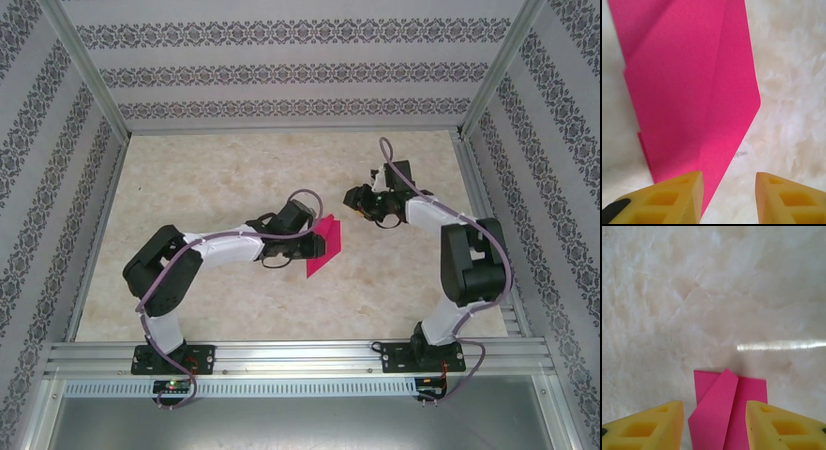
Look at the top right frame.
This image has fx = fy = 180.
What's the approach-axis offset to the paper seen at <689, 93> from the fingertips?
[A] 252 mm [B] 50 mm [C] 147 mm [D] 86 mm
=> [B] 50 mm
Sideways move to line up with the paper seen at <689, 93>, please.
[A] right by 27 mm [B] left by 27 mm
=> [B] left by 27 mm
